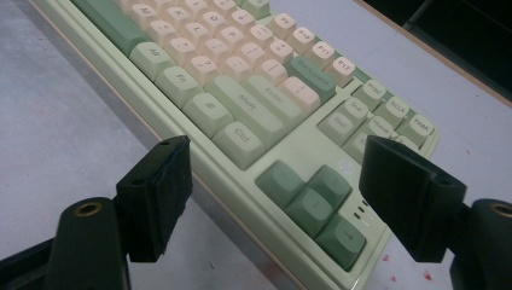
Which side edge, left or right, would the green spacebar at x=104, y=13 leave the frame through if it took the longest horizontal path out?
right
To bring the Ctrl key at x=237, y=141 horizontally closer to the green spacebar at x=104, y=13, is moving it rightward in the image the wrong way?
yes
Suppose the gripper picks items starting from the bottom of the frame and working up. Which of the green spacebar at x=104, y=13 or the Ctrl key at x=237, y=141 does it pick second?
the green spacebar
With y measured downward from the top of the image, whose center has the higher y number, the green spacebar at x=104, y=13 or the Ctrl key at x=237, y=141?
the Ctrl key
